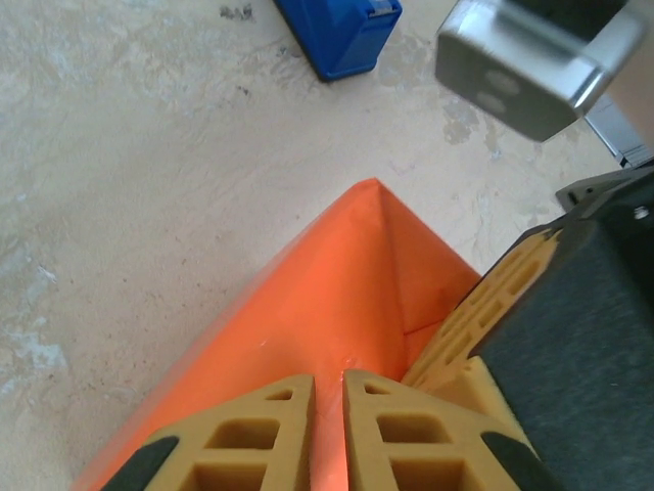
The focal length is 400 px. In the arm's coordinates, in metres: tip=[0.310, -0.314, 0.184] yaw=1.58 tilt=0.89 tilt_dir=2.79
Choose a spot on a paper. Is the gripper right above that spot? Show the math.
Paper: at (338, 297)
Spot straight below the gripper: (310, 388)
Error right in the image ≈ 0.008 m
Error up in the image ≈ 0.025 m
Image right, in the arm's axes = (cos(yaw), sin(yaw)) = (cos(1.58), sin(1.58)) = (-0.009, 1.000)
Image up, in the arm's axes = (-sin(yaw), cos(yaw)) = (-1.000, -0.009)
Move = error right * image right + error up * image up = 0.008 * (-0.009, 1.000) + 0.025 * (-1.000, -0.009) = (-0.025, 0.008) m
New position = tip + move = (0.310, -0.314) + (-0.025, 0.008) = (0.285, -0.306) m
Distance to move = sqrt((-0.025)^2 + 0.008^2) = 0.026 m
Lined up (within 0.02 m)? 0.026 >= 0.02, so no
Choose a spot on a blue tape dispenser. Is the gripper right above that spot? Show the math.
Blue tape dispenser: at (341, 36)
Spot straight below the gripper: (310, 388)
Error right in the image ≈ 0.061 m
Error up in the image ≈ 0.253 m
Image right, in the arm's axes = (cos(yaw), sin(yaw)) = (cos(1.58), sin(1.58)) = (-0.009, 1.000)
Image up, in the arm's axes = (-sin(yaw), cos(yaw)) = (-1.000, -0.009)
Move = error right * image right + error up * image up = 0.061 * (-0.009, 1.000) + 0.253 * (-1.000, -0.009) = (-0.254, 0.059) m
New position = tip + move = (0.310, -0.314) + (-0.254, 0.059) = (0.056, -0.255) m
Distance to move = sqrt((-0.254)^2 + 0.059^2) = 0.261 m
Lined up (within 0.02 m)? 0.261 >= 0.02, so no
